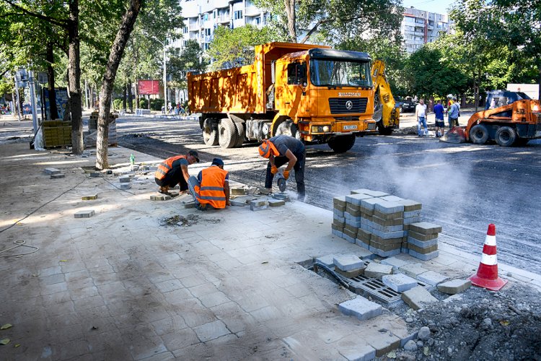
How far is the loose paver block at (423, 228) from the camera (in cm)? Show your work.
Edges: (409, 225), (441, 231)
True size ≈ 39.0 cm
Size in pixels = √((441 − 409)² + (231 − 225)²) = 33 px
Focal length ≈ 450 px
Distance from the camera = focal length × true size ÷ size in pixels = 450 × 39.0 ÷ 33 = 531.8 cm
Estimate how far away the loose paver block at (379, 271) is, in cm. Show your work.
Edges: (365, 268), (391, 273)
True size ≈ 29.2 cm
Size in pixels = √((391 − 365)² + (273 − 268)²) = 26 px
Distance from the camera = focal length × true size ÷ size in pixels = 450 × 29.2 ÷ 26 = 505.4 cm
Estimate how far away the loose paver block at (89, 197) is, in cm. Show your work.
Edges: (81, 198), (98, 196)
True size ≈ 33.5 cm
Size in pixels = √((98 − 81)² + (198 − 196)²) = 17 px
Distance from the camera = focal length × true size ÷ size in pixels = 450 × 33.5 ÷ 17 = 886.8 cm
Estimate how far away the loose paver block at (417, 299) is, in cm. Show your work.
Edges: (401, 294), (437, 301)
True size ≈ 35.1 cm
Size in pixels = √((437 − 401)² + (301 − 294)²) = 37 px
Distance from the camera = focal length × true size ÷ size in pixels = 450 × 35.1 ÷ 37 = 426.9 cm
